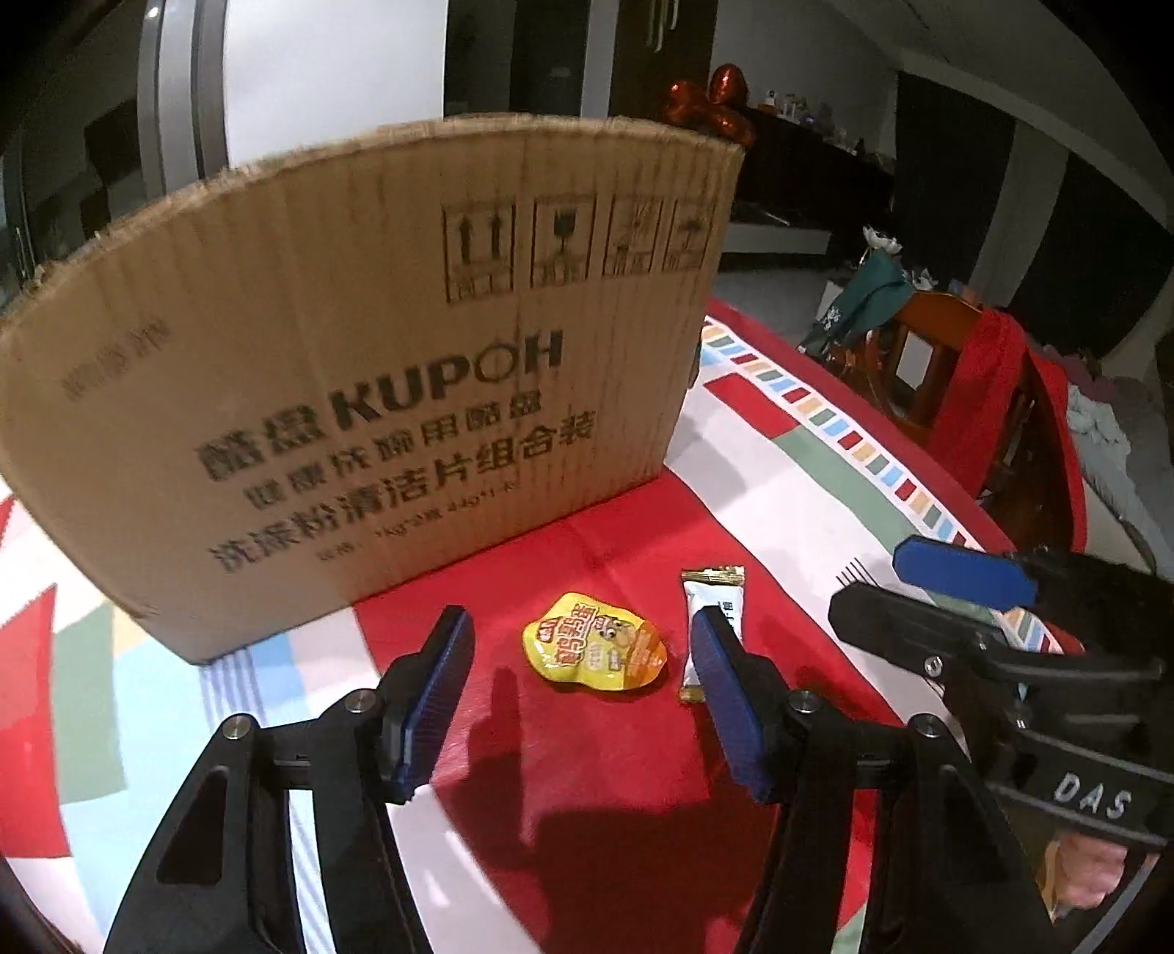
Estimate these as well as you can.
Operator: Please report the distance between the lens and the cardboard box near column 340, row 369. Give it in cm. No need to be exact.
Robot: 9 cm
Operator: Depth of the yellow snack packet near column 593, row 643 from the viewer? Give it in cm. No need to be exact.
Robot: 14 cm
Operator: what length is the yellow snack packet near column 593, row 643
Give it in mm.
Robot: 46 mm
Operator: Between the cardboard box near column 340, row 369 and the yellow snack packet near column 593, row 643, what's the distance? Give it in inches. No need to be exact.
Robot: 4 in
